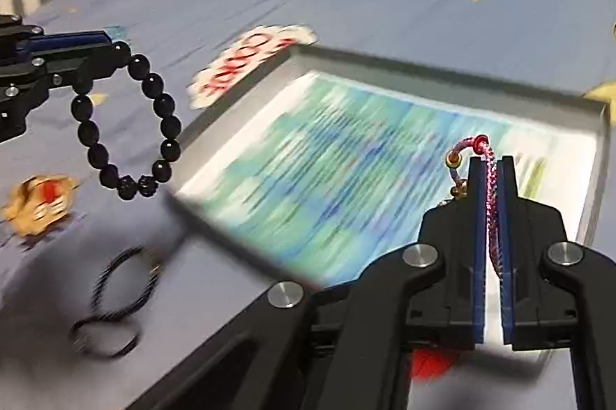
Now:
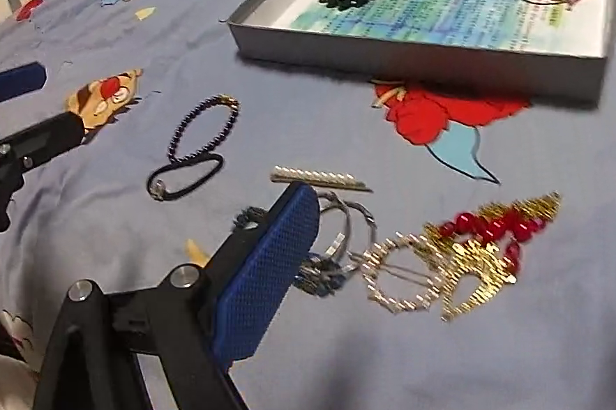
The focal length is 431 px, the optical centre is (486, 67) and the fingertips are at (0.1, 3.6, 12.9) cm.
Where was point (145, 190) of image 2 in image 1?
[70, 338]
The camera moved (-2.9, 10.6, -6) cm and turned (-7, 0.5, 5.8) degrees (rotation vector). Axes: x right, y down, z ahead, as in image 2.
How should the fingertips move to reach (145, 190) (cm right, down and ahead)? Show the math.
In image 1: (70, 338)
Lens distortion: too large to triangulate
Depth ≈ 21.7 cm
Right of the camera ≈ -23.5 cm
Down from the camera ≈ 8.5 cm
From the fingertips = (right, down, depth) − fingertips = (-23.5, 8.5, 21.7) − (0.1, 3.6, 12.9) = (-23.6, 4.9, 8.8) cm
Between the fingers? no
